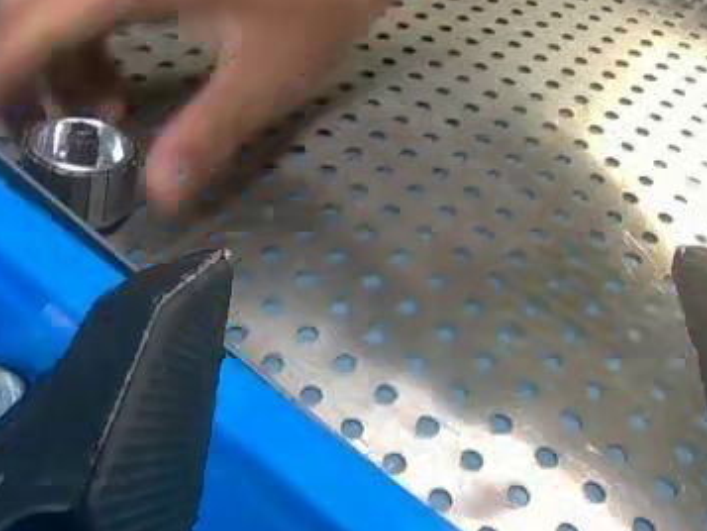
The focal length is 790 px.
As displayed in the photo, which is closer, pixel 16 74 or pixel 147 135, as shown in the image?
pixel 16 74

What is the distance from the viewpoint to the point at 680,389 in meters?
0.233

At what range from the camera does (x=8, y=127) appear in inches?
10.51

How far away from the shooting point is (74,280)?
0.522 ft

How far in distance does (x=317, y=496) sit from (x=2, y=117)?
19.4cm

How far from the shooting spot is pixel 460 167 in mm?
290

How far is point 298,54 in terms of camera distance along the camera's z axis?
0.249 m

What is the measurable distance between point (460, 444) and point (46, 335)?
0.358ft

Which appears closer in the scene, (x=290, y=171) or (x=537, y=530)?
(x=537, y=530)

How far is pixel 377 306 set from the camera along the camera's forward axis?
9.50 inches

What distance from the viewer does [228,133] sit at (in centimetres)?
24.9

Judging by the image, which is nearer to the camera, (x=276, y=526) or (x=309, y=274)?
(x=276, y=526)

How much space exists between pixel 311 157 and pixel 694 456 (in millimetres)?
159

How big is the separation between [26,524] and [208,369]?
0.036 metres

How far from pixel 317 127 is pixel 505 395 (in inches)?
5.07

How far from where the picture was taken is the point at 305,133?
0.294 meters

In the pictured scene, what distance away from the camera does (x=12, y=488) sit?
0.207 ft

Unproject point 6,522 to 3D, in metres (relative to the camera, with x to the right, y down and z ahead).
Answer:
(-0.026, 0.019, 0.061)

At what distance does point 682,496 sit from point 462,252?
0.323 feet

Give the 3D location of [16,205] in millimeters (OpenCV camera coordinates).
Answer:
(-74, -13, 172)

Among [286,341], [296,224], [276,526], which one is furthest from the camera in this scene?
[296,224]

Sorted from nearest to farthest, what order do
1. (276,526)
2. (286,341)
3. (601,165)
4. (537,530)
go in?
1. (276,526)
2. (537,530)
3. (286,341)
4. (601,165)

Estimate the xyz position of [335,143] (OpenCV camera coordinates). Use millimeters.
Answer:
(-7, -46, 292)
